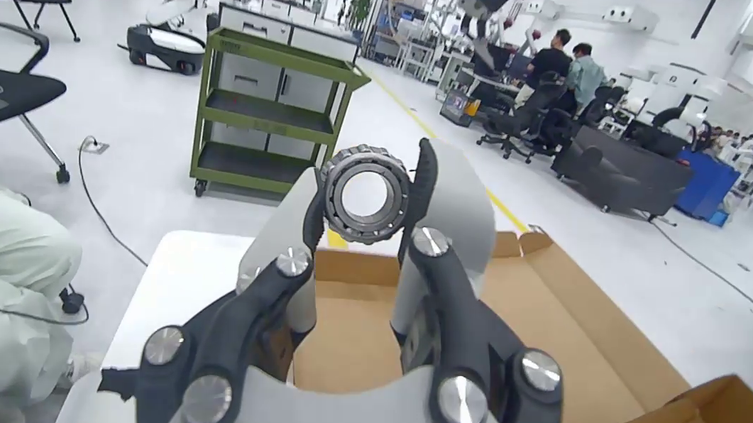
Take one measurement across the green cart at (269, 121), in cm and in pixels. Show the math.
Real size ≈ 61.4 cm
Edge pixels: (197, 109), (339, 133)
Size in the image = sqrt((339 - 197)^2 + (133 - 109)^2) = 144 px
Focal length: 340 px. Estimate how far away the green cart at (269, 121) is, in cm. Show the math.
Distance from the camera = focal length * real size / size in the image = 340 * 61.4 / 144 = 145.0 cm
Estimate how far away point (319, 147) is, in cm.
188.7
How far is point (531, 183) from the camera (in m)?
3.086
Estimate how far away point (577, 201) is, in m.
3.018
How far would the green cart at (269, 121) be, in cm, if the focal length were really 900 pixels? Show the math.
Distance from the camera = focal length * real size / size in the image = 900 * 61.4 / 144 = 383.8 cm
